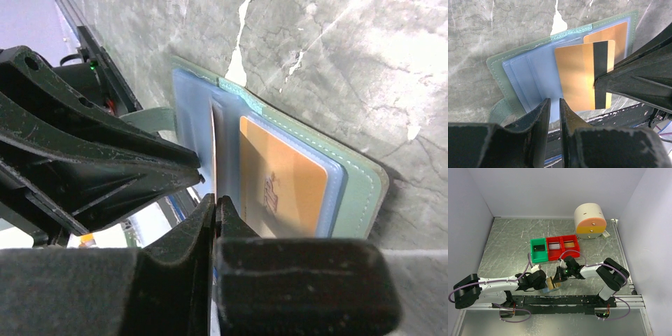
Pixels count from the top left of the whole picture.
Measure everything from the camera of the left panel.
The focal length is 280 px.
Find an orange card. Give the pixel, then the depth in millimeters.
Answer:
(283, 175), 118 millimeters

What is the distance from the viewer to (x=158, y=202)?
0.36 meters

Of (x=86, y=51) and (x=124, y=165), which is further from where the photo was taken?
(x=86, y=51)

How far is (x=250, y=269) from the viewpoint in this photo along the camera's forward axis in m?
0.03

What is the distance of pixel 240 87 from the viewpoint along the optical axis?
0.448 ft

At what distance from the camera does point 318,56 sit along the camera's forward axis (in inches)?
3.79

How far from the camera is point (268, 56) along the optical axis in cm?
11.6

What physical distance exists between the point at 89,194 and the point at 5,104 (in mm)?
65

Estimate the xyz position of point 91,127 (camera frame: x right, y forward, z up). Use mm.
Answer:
(-82, 163, 23)

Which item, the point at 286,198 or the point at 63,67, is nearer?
the point at 286,198

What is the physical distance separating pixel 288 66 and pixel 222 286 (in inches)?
3.84

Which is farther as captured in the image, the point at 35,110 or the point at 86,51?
the point at 86,51

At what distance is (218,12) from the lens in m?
0.13

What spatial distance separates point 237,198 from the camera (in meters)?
0.16

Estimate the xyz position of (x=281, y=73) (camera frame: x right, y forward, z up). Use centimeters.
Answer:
(2.2, 11.3, 3.8)

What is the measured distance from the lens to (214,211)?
4.66 inches

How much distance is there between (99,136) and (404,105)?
157 millimetres
